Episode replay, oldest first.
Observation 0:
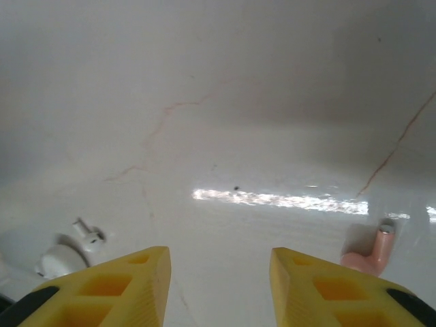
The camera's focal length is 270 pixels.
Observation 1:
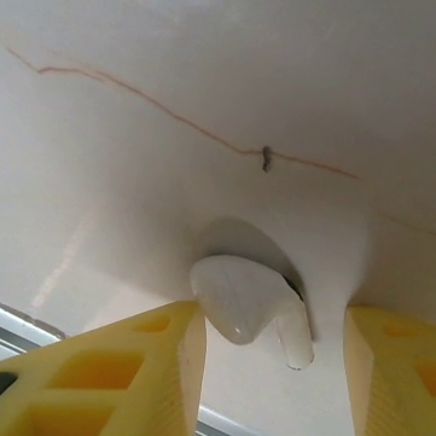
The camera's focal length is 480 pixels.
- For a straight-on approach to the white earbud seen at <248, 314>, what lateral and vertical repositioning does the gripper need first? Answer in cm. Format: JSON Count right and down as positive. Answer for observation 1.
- {"right_cm": -0.5, "down_cm": -1.2}
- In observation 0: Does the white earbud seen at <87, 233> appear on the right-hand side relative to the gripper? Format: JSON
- {"answer": false}
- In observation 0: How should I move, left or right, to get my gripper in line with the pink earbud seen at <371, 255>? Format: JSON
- {"answer": "right"}
